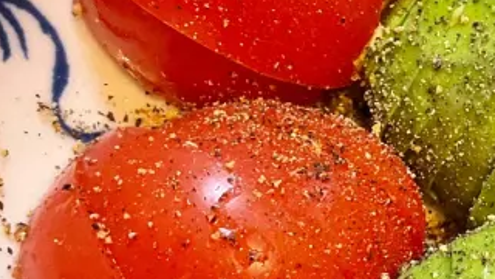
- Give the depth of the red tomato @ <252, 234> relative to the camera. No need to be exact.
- 0.27 meters
